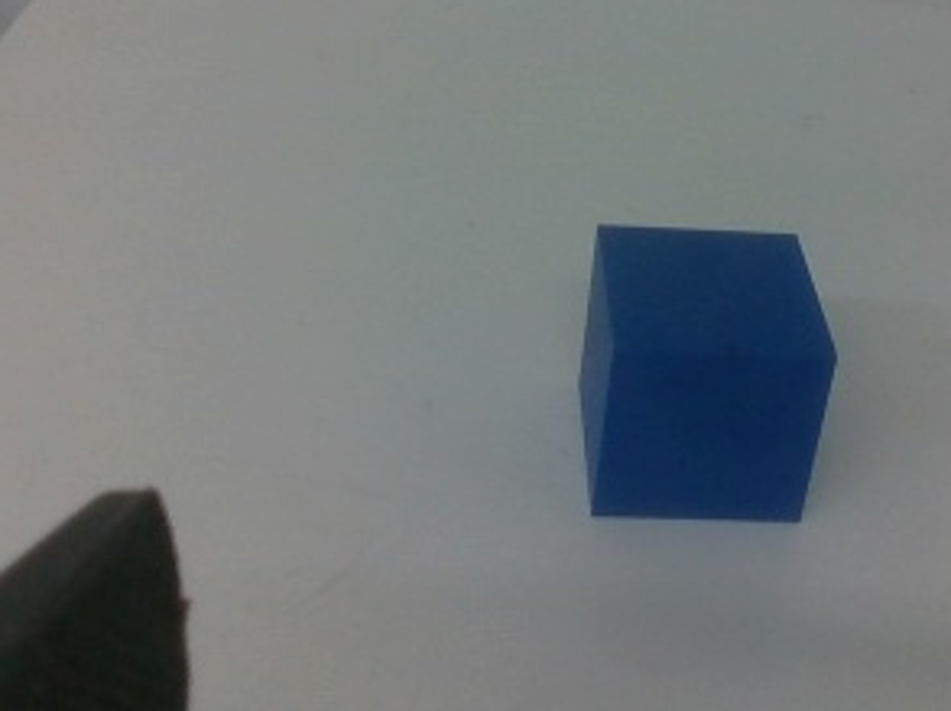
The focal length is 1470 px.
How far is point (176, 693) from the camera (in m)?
0.12
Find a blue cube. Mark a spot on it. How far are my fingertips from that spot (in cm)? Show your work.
Where the fingertips would meet: at (656, 565), depth: about 11.9 cm
Blue cube: at (705, 365), depth: about 31.6 cm
Forward = object depth - fingertip depth = 31.6 - 11.9 = 19.7 cm
Right of the fingertips: about 1.7 cm
Down from the fingertips: about 0.4 cm
Total distance = sqrt(forward^2 + right^2 + down^2) = sqrt(19.7^2 + 1.7^2 + 0.4^2) = 19.8 cm
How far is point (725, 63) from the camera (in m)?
0.57
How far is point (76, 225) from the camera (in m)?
0.43
